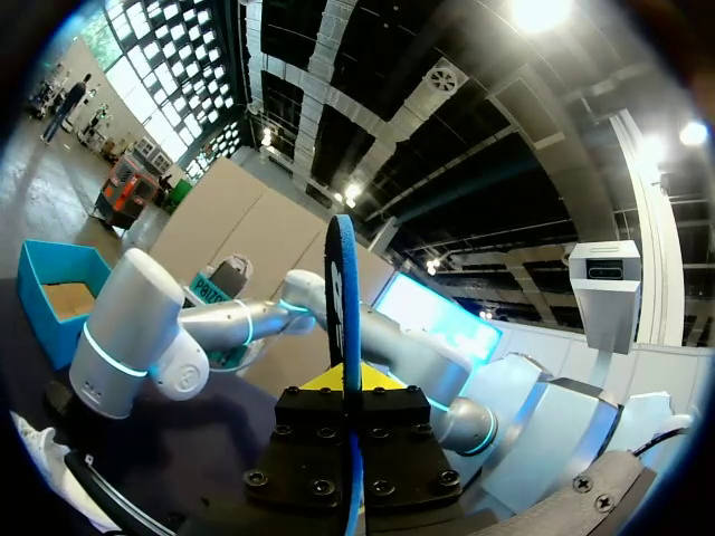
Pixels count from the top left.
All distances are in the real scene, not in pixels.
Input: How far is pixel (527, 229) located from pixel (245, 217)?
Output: 5992 mm.
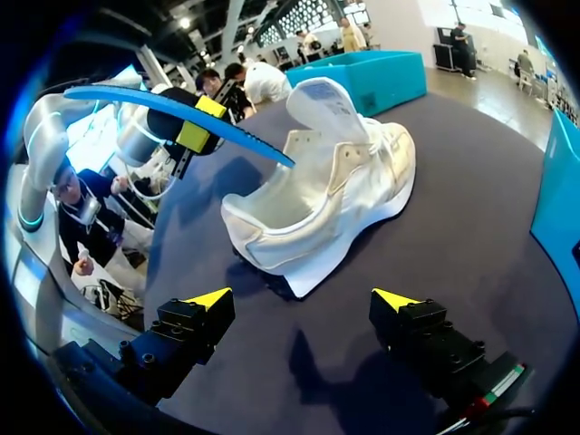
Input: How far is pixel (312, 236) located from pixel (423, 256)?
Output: 128 mm.
